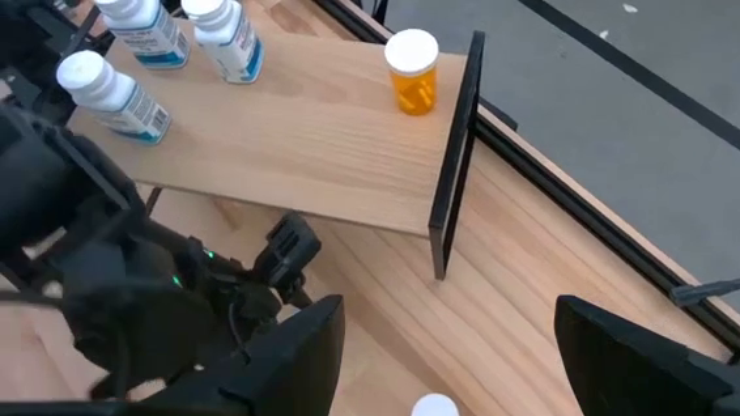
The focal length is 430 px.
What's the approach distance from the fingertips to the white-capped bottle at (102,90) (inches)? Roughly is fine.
11 inches
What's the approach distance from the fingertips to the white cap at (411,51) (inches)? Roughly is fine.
11 inches
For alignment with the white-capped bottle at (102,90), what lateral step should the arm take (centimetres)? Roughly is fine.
left by 28 centimetres
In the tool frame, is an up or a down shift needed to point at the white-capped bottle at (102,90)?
up
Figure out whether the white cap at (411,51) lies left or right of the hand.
left
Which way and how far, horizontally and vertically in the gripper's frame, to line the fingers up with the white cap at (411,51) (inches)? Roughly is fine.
left by 1 inch, then up by 3 inches
